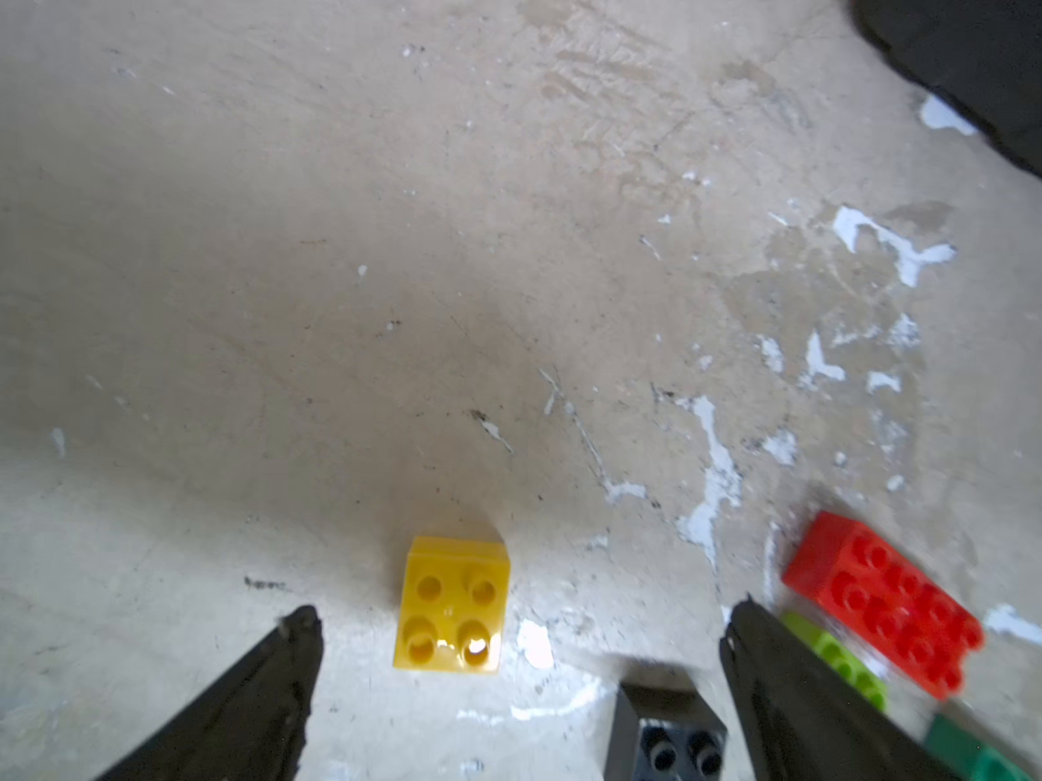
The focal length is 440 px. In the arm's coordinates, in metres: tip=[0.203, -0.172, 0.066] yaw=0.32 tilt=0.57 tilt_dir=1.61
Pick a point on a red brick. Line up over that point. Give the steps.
Red brick: pixel (883, 601)
Spot straight below the gripper: (510, 566)
Offset right in the picture ≈ 0.135 m
Offset up in the picture ≈ -0.019 m
Picture right, in the arm's axes = (cos(yaw), sin(yaw)) = (cos(0.32), sin(0.32)) = (0.949, 0.315)
Picture up, in the arm's axes = (-sin(yaw), cos(yaw)) = (-0.315, 0.949)
Move = offset right * picture right + offset up * picture up = 0.135 * (0.949, 0.315) + (-0.019) * (-0.315, 0.949) = (0.134, 0.024) m
Goal = tip + move = (0.203, -0.172) + (0.134, 0.024) = (0.337, -0.148) m
Distance to move = sqrt(0.134^2 + 0.024^2) = 0.136 m
Lined up already (within 0.02 m)? 0.136 >= 0.02, so no
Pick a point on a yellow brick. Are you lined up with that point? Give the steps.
Yellow brick: pixel (450, 604)
Spot straight below the gripper: (510, 566)
Offset right in the picture ≈ -0.018 m
Offset up in the picture ≈ -0.009 m
Picture right, in the arm's axes = (cos(yaw), sin(yaw)) = (cos(0.32), sin(0.32)) = (0.949, 0.315)
Picture up, in the arm's axes = (-sin(yaw), cos(yaw)) = (-0.315, 0.949)
Move = offset right * picture right + offset up * picture up = -0.018 * (0.949, 0.315) + (-0.009) * (-0.315, 0.949) = (-0.014, -0.014) m
Goal = tip + move = (0.203, -0.172) + (-0.014, -0.014) = (0.189, -0.186) m
Distance to move = sqrt((-0.014)^2 + (-0.014)^2) = 0.01980 m
Lined up (within 0.02 m)? 0.01980 < 0.02, so yes
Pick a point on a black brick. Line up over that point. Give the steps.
Black brick: pixel (664, 731)
Spot straight below the gripper: (510, 566)
Offset right in the picture ≈ 0.050 m
Offset up in the picture ≈ -0.051 m
Picture right, in the arm's axes = (cos(yaw), sin(yaw)) = (cos(0.32), sin(0.32)) = (0.949, 0.315)
Picture up, in the arm's axes = (-sin(yaw), cos(yaw)) = (-0.315, 0.949)
Move = offset right * picture right + offset up * picture up = 0.050 * (0.949, 0.315) + (-0.051) * (-0.315, 0.949) = (0.064, -0.033) m
Goal = tip + move = (0.203, -0.172) + (0.064, -0.033) = (0.267, -0.205) m
Distance to move = sqrt(0.064^2 + (-0.033)^2) = 0.072 m
Lined up already (within 0.02 m)? 0.072 >= 0.02, so no
